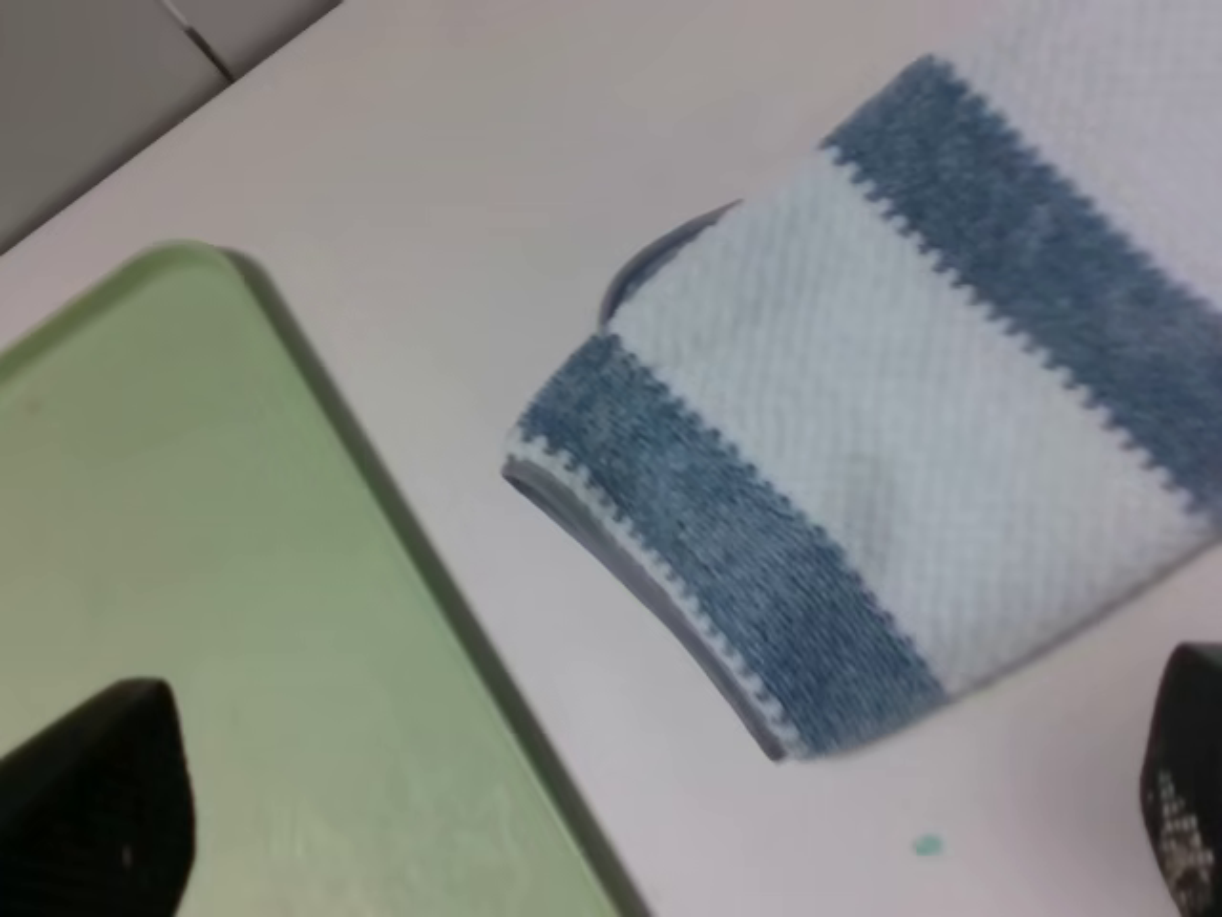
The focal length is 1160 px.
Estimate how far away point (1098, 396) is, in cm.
35.6
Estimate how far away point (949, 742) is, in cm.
37.1
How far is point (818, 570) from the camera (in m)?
0.365
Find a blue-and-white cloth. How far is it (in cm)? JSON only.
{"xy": [898, 428], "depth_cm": 37.0}
